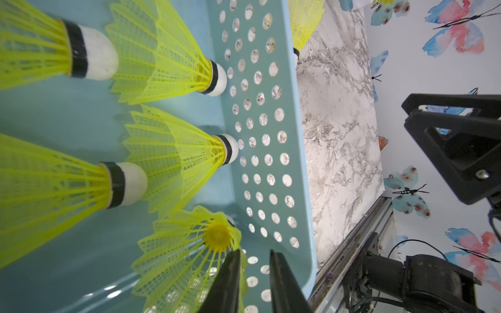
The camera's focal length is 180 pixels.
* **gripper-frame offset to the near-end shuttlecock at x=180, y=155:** Left by 4.8 cm, up by 3.8 cm, forward by 4.1 cm.
